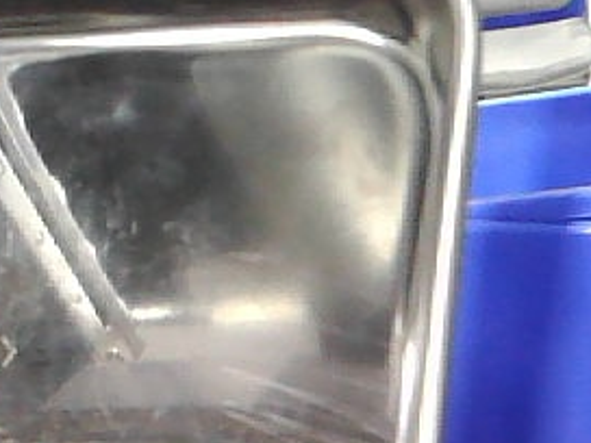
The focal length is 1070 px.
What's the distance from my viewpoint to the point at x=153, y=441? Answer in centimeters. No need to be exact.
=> 21 centimeters
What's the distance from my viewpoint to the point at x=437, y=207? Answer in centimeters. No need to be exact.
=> 15 centimeters
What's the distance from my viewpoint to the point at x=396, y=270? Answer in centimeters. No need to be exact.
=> 20 centimeters
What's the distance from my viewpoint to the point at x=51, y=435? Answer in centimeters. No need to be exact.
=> 22 centimeters
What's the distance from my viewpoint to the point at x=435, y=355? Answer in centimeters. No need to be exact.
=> 13 centimeters
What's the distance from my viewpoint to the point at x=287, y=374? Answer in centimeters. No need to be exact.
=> 20 centimeters
